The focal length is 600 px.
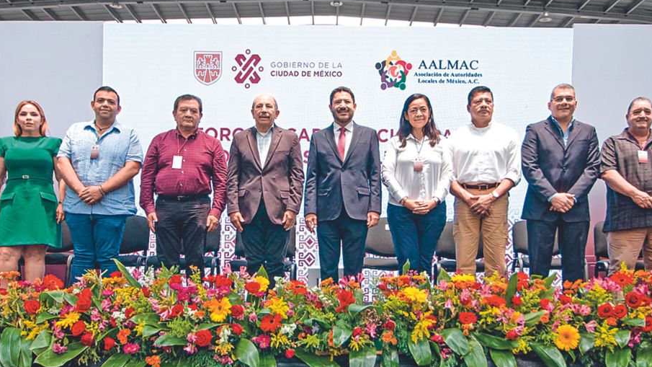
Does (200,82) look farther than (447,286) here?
Yes

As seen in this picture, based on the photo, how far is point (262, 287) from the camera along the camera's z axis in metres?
1.71

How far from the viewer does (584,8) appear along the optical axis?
34.8ft

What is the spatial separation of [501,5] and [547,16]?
1.11m

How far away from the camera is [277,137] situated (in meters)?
3.46

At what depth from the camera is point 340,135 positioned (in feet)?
11.6

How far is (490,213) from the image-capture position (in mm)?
3484

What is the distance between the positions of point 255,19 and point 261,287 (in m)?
10.5

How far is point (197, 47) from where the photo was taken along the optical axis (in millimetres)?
4676

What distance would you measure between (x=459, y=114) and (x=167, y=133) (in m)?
2.36

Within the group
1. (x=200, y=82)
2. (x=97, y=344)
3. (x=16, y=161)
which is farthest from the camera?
(x=200, y=82)

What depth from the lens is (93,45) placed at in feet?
15.4

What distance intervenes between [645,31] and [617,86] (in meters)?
0.49

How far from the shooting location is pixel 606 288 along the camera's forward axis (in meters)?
1.82

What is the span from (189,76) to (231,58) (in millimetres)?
361

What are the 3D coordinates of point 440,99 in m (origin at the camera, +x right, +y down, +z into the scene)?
(0.89, -0.65, 4.73)

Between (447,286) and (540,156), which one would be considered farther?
(540,156)

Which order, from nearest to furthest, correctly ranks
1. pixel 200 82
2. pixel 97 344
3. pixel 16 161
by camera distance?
pixel 97 344
pixel 16 161
pixel 200 82

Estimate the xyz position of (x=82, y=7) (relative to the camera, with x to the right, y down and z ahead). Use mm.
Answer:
(-4305, -3105, 10568)

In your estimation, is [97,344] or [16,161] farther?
[16,161]

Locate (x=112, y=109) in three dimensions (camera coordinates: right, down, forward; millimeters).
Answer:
(-1241, -431, 3475)

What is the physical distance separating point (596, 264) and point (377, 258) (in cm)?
155

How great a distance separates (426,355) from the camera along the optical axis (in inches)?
60.8
